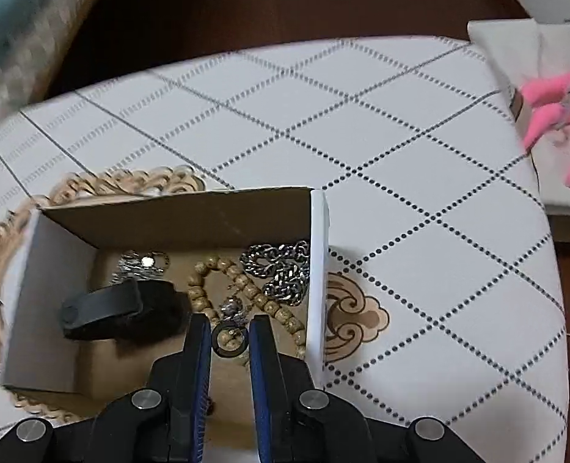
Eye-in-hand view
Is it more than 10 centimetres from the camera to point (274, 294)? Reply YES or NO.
YES
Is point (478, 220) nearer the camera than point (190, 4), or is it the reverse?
point (478, 220)
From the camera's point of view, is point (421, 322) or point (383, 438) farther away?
point (421, 322)
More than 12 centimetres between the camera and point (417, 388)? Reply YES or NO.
YES
